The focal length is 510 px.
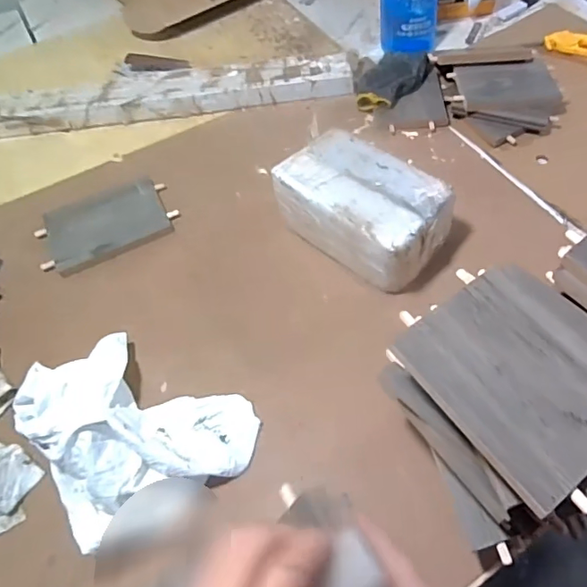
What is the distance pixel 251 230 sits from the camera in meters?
0.731

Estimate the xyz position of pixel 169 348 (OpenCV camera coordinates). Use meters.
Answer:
(-0.144, 0.064, 0.645)

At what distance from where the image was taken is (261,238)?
72.0 cm

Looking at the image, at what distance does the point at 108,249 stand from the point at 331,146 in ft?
1.075

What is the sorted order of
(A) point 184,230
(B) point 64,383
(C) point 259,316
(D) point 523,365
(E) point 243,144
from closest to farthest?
(D) point 523,365 → (B) point 64,383 → (C) point 259,316 → (A) point 184,230 → (E) point 243,144

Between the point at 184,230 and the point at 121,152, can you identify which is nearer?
the point at 184,230

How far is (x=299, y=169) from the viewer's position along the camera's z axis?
0.638 meters

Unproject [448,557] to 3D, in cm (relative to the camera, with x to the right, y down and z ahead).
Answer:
(14.5, 24.2, 47.5)

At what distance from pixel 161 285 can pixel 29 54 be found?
0.655m

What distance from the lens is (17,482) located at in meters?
0.580

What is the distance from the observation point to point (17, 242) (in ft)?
2.498

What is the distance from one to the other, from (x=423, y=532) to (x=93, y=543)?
299 millimetres

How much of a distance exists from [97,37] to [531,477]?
1091 mm

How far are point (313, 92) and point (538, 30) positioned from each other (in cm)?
50.3

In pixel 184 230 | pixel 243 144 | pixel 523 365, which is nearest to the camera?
pixel 523 365

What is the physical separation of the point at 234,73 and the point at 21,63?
437mm

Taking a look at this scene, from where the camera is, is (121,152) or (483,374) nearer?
(483,374)

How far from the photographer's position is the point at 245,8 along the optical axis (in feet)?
3.504

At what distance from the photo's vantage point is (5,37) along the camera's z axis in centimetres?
111.9

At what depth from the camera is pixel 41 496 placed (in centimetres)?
57.9

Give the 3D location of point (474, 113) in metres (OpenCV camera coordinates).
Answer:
(0.294, -0.293, 0.784)

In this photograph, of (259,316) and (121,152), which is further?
(121,152)

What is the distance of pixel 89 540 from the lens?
503mm
